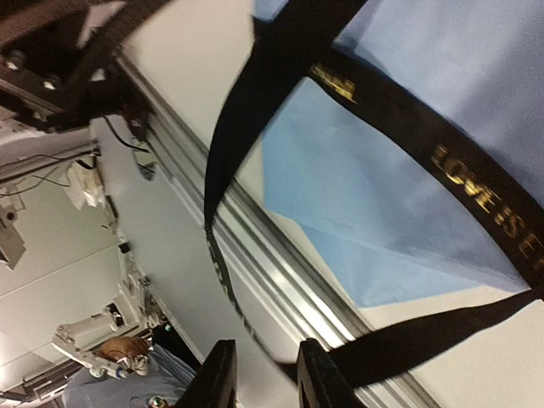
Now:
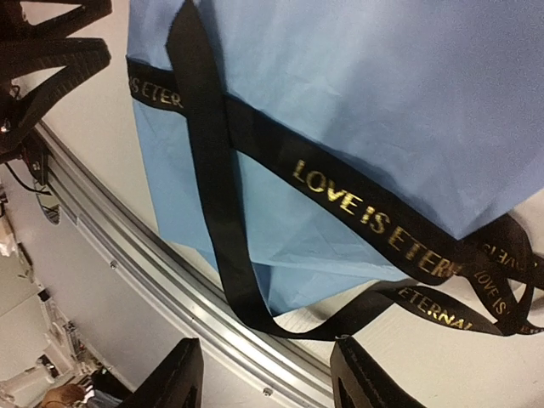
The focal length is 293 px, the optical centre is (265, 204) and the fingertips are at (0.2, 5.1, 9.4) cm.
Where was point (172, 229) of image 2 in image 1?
[282, 201]
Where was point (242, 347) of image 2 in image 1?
[313, 320]
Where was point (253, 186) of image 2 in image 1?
[383, 167]
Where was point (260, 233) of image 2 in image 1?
[381, 218]
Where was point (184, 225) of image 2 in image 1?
[296, 199]
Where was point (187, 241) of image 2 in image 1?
[294, 215]
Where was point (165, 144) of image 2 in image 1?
[289, 111]
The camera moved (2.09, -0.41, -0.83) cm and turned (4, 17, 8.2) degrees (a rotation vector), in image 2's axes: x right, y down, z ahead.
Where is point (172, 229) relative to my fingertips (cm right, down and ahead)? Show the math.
Same point in image 1: (282, 201)
Lens distortion: too large to triangulate
Depth by eye ≈ 22.3 cm
Right of the camera ≈ -7.3 cm
Down from the camera ≈ 1.9 cm
Offset = (right, down, depth) − fingertips = (-7.3, 1.9, 22.3) − (0.2, 5.1, 9.4) = (-7.5, -3.2, 12.9) cm
Between the fingers? no
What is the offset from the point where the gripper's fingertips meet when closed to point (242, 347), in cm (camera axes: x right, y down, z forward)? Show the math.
Same point in image 1: (313, 320)
Lens distortion: too large to triangulate
Depth by eye ≈ 28.4 cm
Right of the camera ≈ -2.4 cm
Down from the camera ≈ 15.0 cm
Offset = (right, down, depth) − fingertips = (-2.4, 15.0, 28.4) − (0.2, 5.1, 9.4) = (-2.6, 9.9, 19.0) cm
Between the fingers? no
